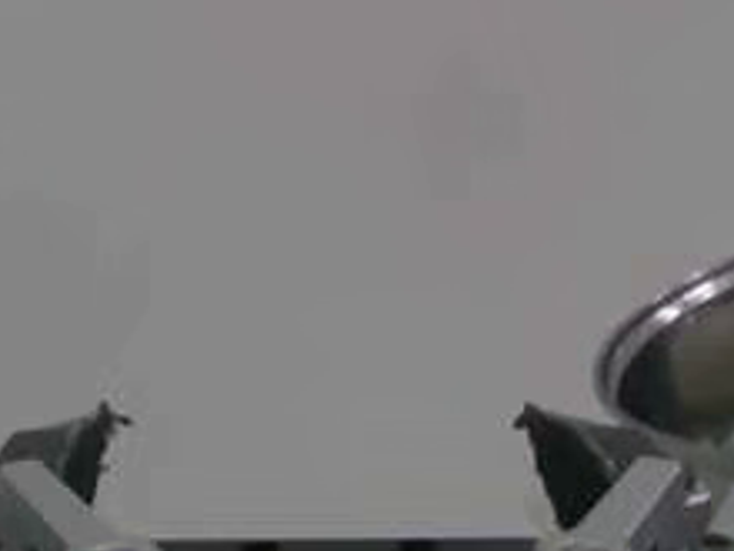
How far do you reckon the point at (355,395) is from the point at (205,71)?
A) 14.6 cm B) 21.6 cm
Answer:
B) 21.6 cm
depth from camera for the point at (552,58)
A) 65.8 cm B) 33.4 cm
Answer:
A) 65.8 cm
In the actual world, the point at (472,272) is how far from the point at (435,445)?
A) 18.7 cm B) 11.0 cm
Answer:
B) 11.0 cm
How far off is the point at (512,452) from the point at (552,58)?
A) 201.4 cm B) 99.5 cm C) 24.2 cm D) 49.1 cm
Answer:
C) 24.2 cm
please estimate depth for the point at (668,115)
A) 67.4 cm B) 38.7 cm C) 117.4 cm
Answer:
A) 67.4 cm
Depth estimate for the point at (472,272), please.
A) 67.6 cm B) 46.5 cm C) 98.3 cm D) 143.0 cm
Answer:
A) 67.6 cm
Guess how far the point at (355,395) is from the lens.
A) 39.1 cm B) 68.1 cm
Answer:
B) 68.1 cm
